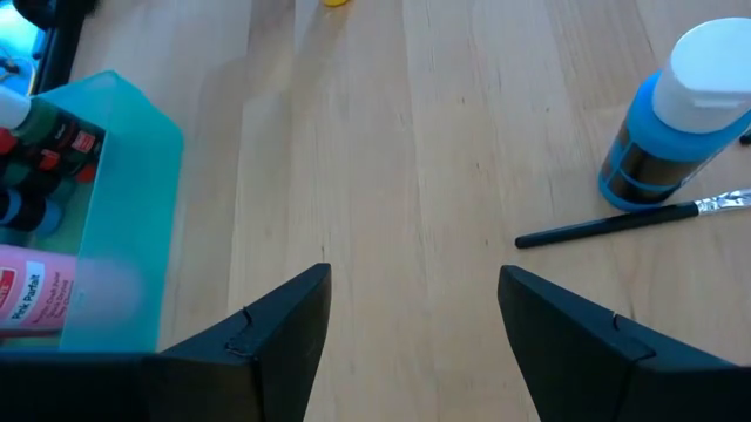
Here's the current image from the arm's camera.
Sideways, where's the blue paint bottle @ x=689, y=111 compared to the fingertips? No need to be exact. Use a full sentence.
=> The off-center distance of the blue paint bottle @ x=689, y=111 from the gripper centerline is 9cm right.
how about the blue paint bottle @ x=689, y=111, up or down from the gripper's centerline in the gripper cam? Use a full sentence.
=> In the wrist camera image, pointing straight at the blue paint bottle @ x=689, y=111 requires the gripper to move up.
